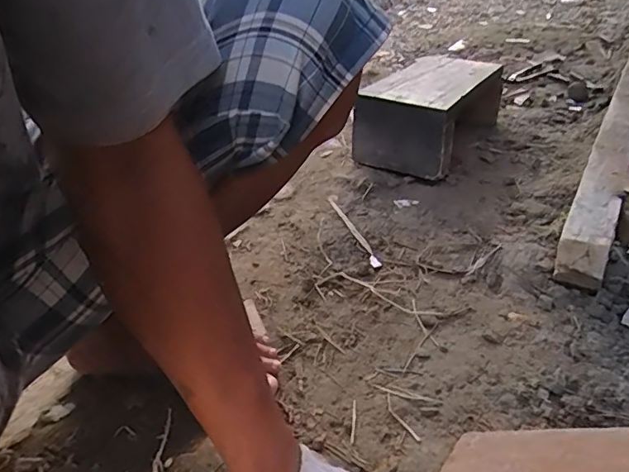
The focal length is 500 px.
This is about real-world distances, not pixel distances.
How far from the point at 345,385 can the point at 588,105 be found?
40.60 inches

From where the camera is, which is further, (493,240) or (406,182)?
(406,182)

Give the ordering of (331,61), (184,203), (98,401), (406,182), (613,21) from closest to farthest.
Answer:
1. (184,203)
2. (331,61)
3. (98,401)
4. (406,182)
5. (613,21)

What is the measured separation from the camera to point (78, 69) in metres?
0.266

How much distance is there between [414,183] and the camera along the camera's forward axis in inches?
39.01

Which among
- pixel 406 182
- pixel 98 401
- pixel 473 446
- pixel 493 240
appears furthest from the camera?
pixel 406 182

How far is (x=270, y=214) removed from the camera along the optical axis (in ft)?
2.952

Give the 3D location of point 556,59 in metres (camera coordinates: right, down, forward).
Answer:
(0.784, -0.573, 1.590)

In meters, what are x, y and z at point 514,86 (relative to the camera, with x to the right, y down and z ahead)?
(0.579, -0.433, 1.428)

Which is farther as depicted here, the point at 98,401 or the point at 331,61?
the point at 98,401

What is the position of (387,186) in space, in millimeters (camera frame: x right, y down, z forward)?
(146, -99, 998)

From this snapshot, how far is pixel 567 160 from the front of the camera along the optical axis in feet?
3.289

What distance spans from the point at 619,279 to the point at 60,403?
71.3 centimetres

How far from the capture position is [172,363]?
0.335m

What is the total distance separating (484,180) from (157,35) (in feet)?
2.673

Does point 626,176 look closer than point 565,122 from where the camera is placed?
Yes

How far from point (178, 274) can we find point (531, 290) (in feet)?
1.773

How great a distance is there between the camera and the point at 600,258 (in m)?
0.633

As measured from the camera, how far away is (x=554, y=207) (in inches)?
34.48

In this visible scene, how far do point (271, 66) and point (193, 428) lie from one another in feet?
1.266

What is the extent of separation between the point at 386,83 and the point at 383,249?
382 mm

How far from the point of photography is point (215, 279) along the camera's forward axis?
13.12 inches

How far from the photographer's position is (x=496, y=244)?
787mm
